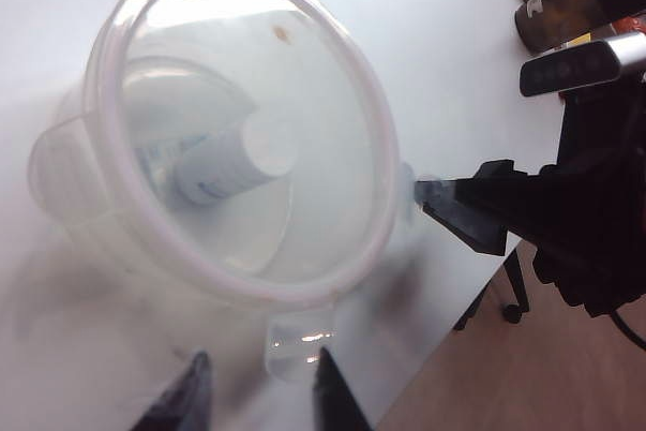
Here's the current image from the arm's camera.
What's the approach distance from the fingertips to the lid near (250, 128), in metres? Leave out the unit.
0.133
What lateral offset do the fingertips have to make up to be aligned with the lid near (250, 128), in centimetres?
2.0 left
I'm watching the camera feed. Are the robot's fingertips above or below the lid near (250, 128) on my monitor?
below
